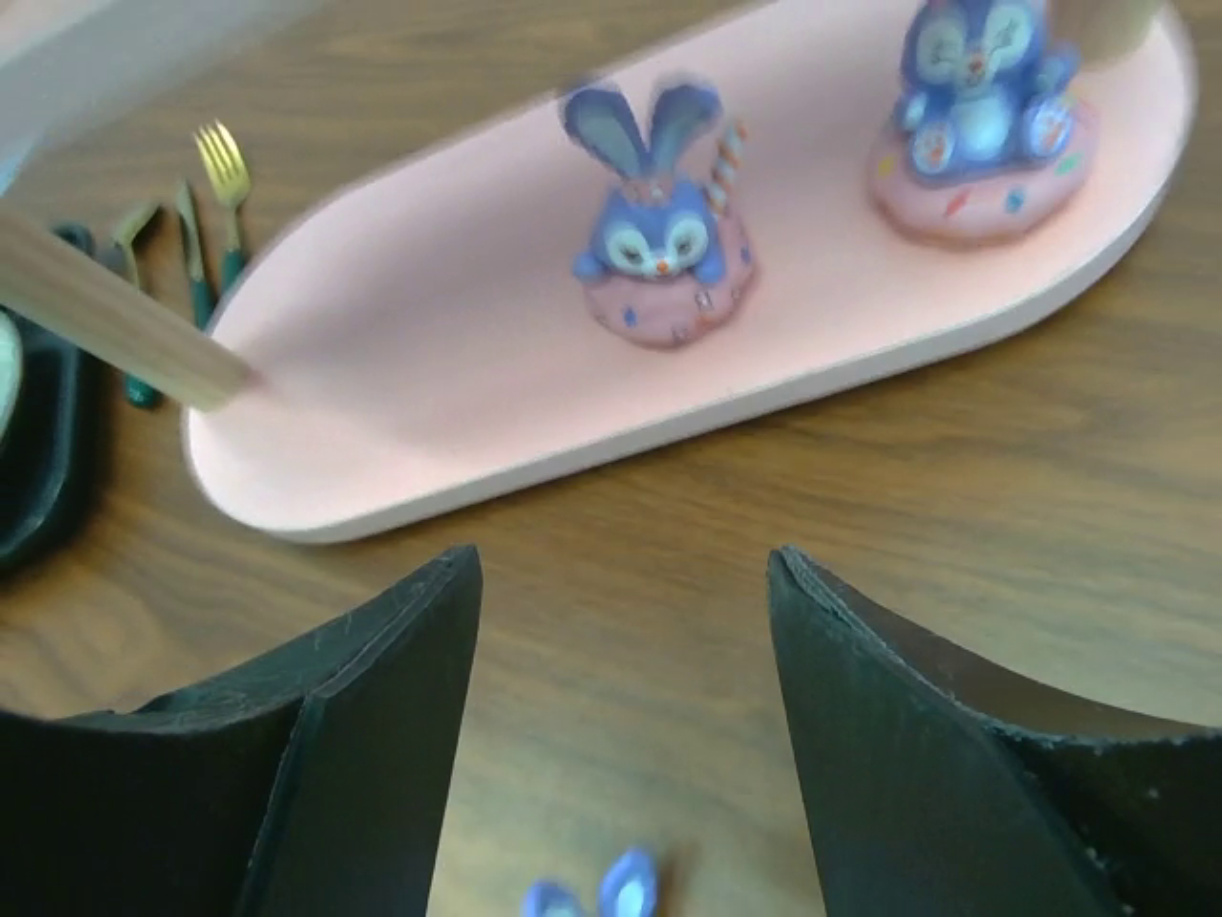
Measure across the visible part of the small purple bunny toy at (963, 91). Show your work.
True span ≈ 4.1 cm
Endpoints: (904, 91), (1062, 91)
Apparent span = 1062 − 904 = 158 px
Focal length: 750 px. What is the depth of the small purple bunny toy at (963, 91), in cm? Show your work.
Depth = focal length × true span ÷ apparent span = 750 × 4.1 ÷ 158 = 19.5 cm
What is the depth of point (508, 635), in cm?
26.0
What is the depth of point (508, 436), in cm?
25.9
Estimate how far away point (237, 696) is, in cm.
7.6
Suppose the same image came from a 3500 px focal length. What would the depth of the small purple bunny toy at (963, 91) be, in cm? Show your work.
Depth = focal length × true span ÷ apparent span = 3500 × 4.1 ÷ 158 = 90.8 cm
